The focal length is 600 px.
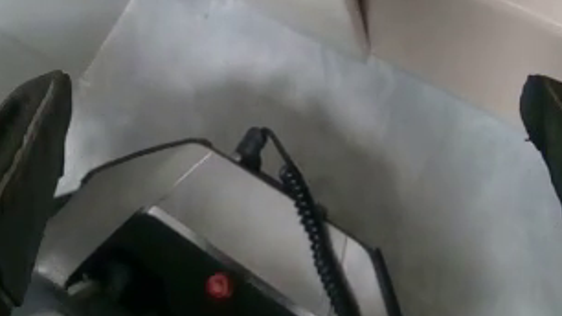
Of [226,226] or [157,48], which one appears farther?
[157,48]

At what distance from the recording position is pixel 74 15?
34.37 inches

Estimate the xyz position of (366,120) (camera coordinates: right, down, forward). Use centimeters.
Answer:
(12.1, -5.5, 86.1)

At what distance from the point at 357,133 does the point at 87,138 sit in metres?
0.45

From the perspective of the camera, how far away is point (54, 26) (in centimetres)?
85.0

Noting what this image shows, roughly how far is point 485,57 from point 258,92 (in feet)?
1.12

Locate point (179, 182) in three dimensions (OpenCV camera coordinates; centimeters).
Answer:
(-12.0, 2.9, 71.4)

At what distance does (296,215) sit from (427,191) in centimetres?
23.1

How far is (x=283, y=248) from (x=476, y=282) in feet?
0.95

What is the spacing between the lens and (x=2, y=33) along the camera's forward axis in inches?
30.69

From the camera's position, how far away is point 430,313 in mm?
826

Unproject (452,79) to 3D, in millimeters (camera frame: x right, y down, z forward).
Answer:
(208, -96, 733)

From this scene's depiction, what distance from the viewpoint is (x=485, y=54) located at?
0.71 metres

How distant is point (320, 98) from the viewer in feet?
2.89

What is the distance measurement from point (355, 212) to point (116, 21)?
487 mm

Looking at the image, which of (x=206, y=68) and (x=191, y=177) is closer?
(x=191, y=177)

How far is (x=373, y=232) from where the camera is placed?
85.1 centimetres

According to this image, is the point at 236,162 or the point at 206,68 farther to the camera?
the point at 206,68

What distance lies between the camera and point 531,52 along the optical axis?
27.33 inches

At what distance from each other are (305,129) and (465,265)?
0.28 meters

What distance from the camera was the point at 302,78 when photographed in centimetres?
89.1
